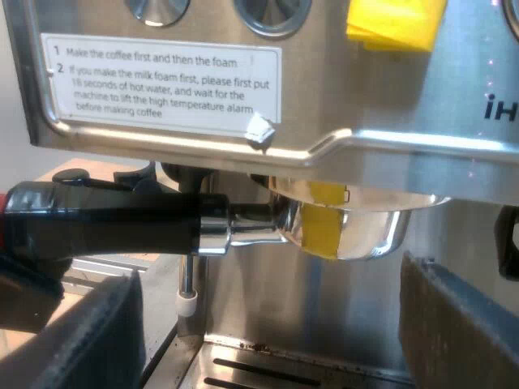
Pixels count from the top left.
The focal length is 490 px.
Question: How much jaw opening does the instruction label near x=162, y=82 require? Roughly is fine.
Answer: 1 in

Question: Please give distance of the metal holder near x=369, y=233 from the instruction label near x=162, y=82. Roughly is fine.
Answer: 4 in

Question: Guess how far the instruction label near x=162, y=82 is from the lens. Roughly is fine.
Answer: 6 in

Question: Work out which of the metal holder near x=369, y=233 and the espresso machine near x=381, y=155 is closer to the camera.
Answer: the espresso machine

